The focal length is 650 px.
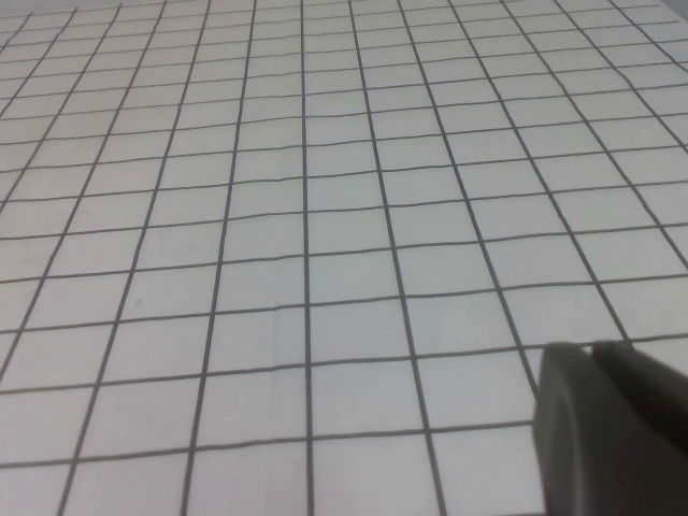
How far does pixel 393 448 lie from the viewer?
263mm

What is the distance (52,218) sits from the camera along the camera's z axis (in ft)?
1.332

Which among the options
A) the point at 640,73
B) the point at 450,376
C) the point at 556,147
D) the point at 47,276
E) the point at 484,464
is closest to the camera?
the point at 484,464

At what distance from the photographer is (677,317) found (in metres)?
0.307

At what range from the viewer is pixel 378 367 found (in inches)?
11.67

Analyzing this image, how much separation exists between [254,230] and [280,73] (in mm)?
212

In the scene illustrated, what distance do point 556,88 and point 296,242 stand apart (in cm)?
25.1

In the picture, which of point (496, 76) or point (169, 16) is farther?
point (169, 16)

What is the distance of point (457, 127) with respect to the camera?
0.454 m

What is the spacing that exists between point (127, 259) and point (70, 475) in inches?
5.39

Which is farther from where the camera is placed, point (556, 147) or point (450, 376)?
point (556, 147)

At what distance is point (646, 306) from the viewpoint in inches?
12.34

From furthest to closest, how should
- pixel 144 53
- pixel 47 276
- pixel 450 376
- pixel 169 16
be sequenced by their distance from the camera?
pixel 169 16
pixel 144 53
pixel 47 276
pixel 450 376

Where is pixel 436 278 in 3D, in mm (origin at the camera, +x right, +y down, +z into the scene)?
(53, 7, 339)

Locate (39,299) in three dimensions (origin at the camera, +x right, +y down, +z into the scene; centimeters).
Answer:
(-15.8, 1.8, 34.9)

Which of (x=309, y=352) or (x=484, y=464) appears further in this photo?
(x=309, y=352)

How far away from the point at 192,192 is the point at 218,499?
0.219 metres

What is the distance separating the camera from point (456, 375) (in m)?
0.290

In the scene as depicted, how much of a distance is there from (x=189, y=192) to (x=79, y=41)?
311 mm

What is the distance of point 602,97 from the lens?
0.473m

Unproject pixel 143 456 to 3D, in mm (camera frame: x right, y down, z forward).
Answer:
(-79, 79, 270)

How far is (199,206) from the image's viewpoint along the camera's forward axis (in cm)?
40.3

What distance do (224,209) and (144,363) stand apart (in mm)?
124
